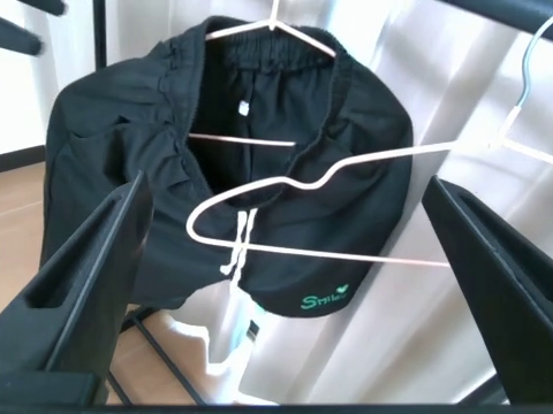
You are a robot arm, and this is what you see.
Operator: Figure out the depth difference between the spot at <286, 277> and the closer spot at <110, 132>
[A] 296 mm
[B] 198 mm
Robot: B
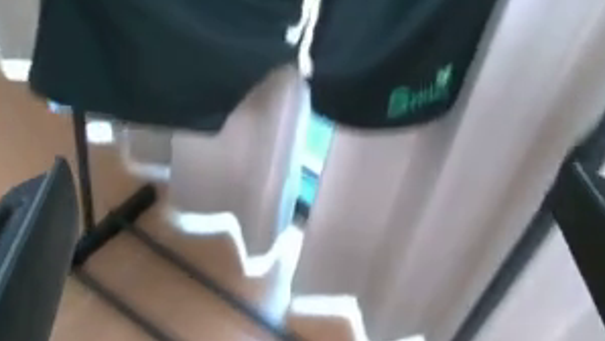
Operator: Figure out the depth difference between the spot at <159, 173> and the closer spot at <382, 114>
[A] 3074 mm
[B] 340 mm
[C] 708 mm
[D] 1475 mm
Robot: C
